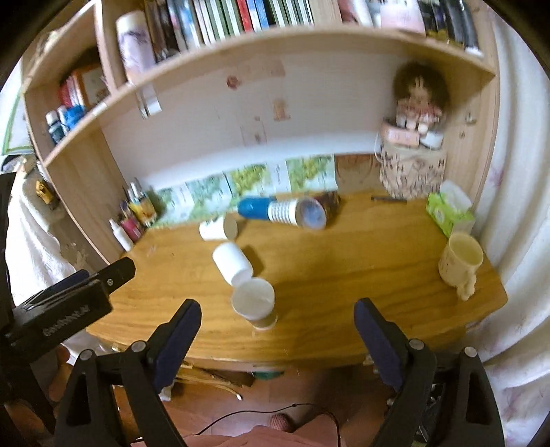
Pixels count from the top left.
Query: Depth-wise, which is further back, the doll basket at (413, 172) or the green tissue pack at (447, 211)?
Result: the doll basket
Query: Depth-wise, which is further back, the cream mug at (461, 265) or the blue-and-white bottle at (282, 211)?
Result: the blue-and-white bottle
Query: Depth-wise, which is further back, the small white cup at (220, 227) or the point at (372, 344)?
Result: the small white cup at (220, 227)
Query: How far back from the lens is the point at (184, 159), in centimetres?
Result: 63.5 centimetres
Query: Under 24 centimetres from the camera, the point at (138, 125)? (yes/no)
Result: no
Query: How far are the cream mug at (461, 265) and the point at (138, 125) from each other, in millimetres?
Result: 963 millimetres
